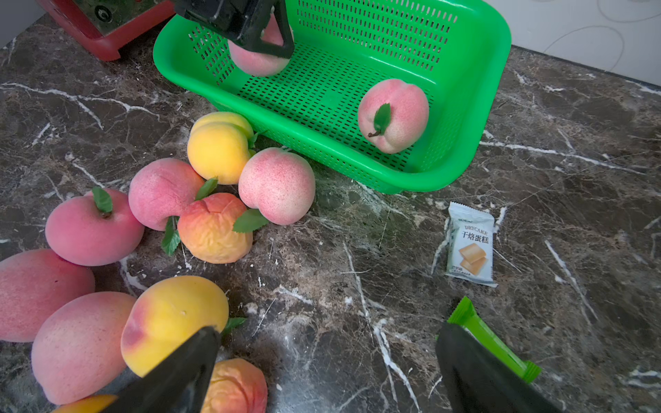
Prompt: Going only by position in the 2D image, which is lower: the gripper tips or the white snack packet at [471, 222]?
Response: the gripper tips

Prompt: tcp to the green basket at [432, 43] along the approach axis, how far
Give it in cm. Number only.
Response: 32.6

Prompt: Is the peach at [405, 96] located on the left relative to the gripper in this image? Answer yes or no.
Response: no

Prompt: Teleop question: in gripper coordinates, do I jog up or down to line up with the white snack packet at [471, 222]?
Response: down

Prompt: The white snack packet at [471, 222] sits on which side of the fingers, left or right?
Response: right

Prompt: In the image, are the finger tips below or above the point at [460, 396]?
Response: above

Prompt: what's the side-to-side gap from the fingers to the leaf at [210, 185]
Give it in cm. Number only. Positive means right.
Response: -12.8

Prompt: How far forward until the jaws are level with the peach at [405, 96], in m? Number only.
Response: 0.212

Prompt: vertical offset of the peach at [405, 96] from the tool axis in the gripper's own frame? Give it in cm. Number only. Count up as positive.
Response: 7.3

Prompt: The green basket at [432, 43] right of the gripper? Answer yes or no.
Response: yes

